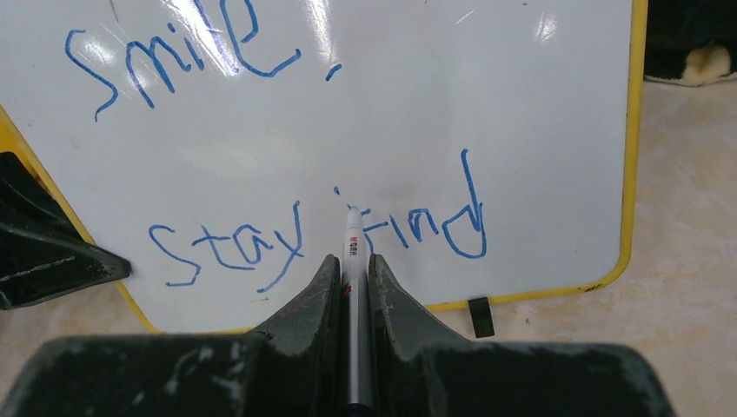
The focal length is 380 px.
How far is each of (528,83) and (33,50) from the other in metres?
0.261

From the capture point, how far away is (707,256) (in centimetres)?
26.1

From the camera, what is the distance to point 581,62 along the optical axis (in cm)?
17.7

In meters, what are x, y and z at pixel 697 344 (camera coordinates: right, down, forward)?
(0.213, 0.087, 0.241)

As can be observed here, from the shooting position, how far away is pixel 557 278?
0.776 ft

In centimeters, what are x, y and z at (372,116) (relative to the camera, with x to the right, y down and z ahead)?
(0.2, -5.0, 20.0)

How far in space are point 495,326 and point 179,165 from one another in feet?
0.783

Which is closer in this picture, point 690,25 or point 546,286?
point 546,286

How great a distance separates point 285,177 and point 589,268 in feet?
0.637

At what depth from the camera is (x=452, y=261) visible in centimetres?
23.9

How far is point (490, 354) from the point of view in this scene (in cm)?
3.3

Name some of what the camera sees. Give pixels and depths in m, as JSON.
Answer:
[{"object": "tan table", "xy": [687, 226], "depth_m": 0.272}, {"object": "white marker", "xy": [354, 248], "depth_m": 0.152}, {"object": "whiteboard", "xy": [539, 104], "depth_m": 0.188}]

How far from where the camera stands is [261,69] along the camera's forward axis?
194 mm

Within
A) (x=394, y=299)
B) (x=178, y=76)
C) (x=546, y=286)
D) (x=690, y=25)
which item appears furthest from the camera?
(x=690, y=25)

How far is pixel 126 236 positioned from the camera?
25.5cm

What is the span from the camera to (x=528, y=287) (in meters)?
0.242

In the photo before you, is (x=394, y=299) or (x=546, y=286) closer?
(x=394, y=299)

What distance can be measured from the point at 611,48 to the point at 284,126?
0.543 ft
